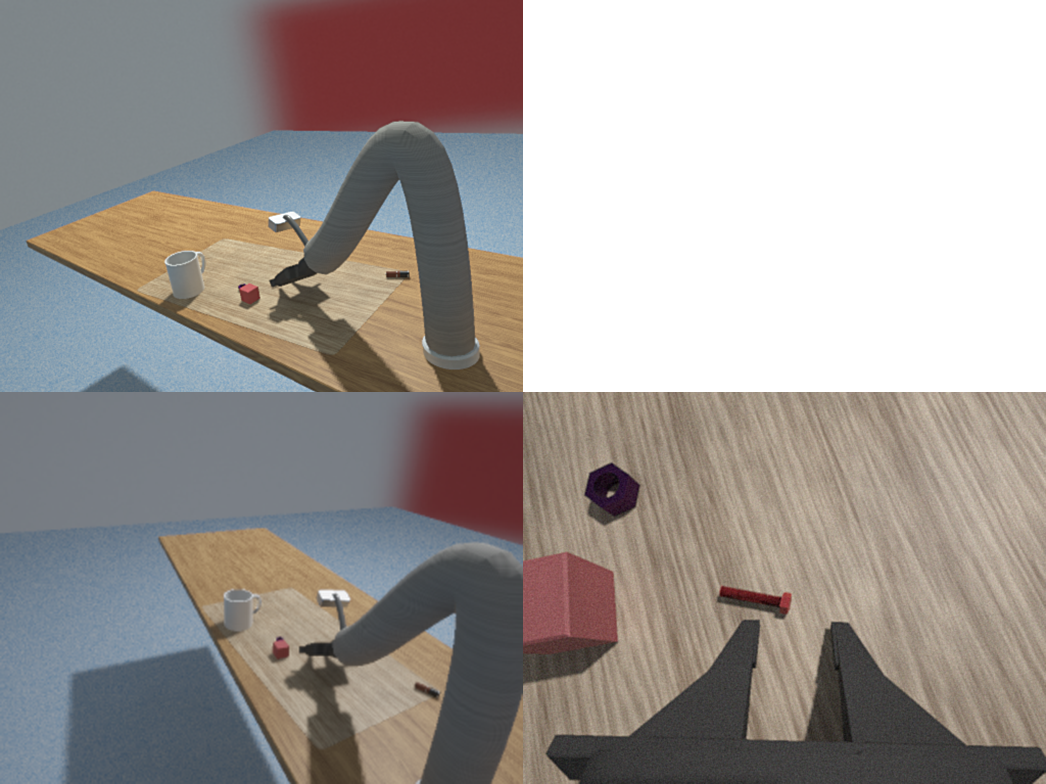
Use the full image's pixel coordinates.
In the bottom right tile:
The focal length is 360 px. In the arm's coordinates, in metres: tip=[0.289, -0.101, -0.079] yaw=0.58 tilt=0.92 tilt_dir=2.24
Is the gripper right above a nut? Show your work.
Nut: at (605, 483)
Where the gripper would land if it went straight down: (796, 625)
Error right in the image ≈ -0.090 m
Error up in the image ≈ 0.064 m
Image right, in the arm's axes = (cos(yaw), sin(yaw)) = (cos(0.58), sin(0.58)) = (0.836, 0.548)
Image up, in the arm's axes = (-sin(yaw), cos(yaw)) = (-0.548, 0.836)
Move = error right × image right + error up × image up = -0.090 × (0.836, 0.548) + 0.064 × (-0.548, 0.836) = (-0.110, 0.004) m
Target = tip + move = (0.289, -0.101) + (-0.110, 0.004) = (0.179, -0.097) m
Length of the move = √((-0.110)² + 0.004²) = 0.110 m
Lined up (within 0.02 m)? 0.110 ≥ 0.02, so no
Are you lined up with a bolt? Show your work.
Bolt: at (758, 597)
Where the gripper would land if it went straight down: (796, 625)
Error right in the image ≈ -0.016 m
Error up in the image ≈ 0.010 m
Image right, in the arm's axes = (cos(yaw), sin(yaw)) = (cos(0.58), sin(0.58)) = (0.836, 0.548)
Image up, in the arm's axes = (-sin(yaw), cos(yaw)) = (-0.548, 0.836)
Move = error right × image right + error up × image up = -0.016 × (0.836, 0.548) + 0.010 × (-0.548, 0.836) = (-0.019, 0.000) m
Target = tip + move = (0.289, -0.101) + (-0.019, 0.000) = (0.270, -0.101) m
Length of the move = √((-0.019)² + 0.000²) = 0.019 m
Lined up (within 0.02 m)? 0.019 < 0.02, so yes
